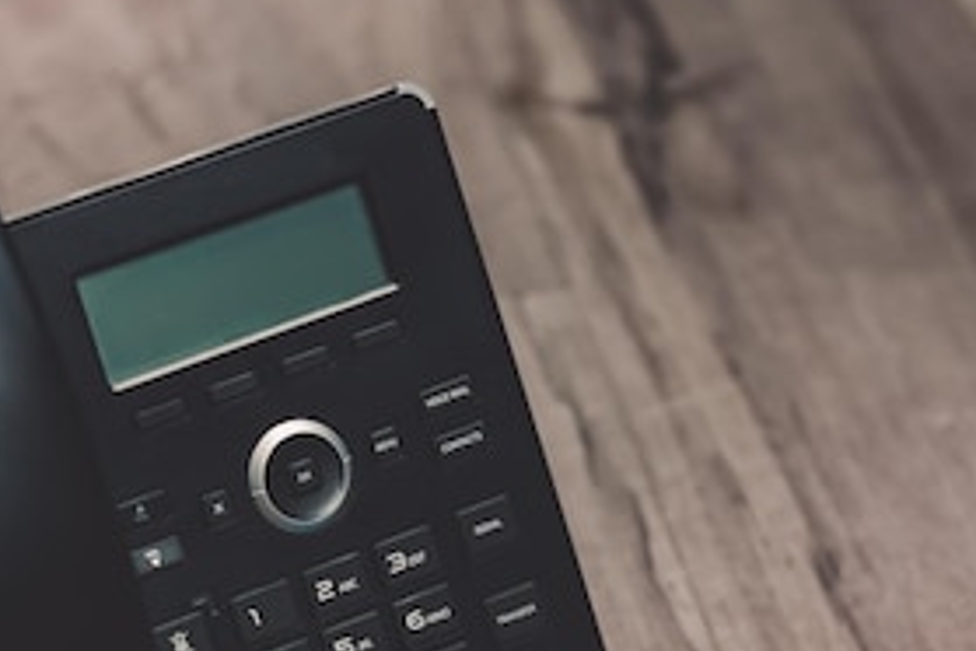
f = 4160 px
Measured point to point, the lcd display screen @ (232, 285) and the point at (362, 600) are 8.0 cm apart.
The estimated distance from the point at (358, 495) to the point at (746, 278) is 19.5 cm.
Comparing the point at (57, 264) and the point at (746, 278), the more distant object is the point at (746, 278).
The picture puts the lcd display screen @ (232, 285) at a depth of 97.6 cm.
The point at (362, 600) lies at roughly 97.8 cm from the camera.
